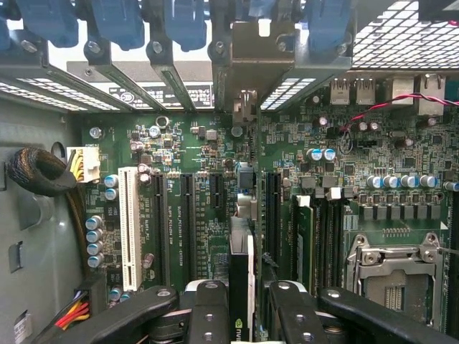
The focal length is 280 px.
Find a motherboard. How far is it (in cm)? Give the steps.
Position in the image: (346, 208)
Edge pixels: (86, 186), (451, 214)
Apparent size = √((451 − 86)² + (214 − 186)²) = 366 px
Physical size ≈ 27.4 cm
Distance from the camera = focal length × physical size ÷ apparent size = 280 × 27.4 ÷ 366 = 21.0 cm
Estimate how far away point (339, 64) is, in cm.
9.5
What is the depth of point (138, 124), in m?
0.20
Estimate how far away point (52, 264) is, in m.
0.17
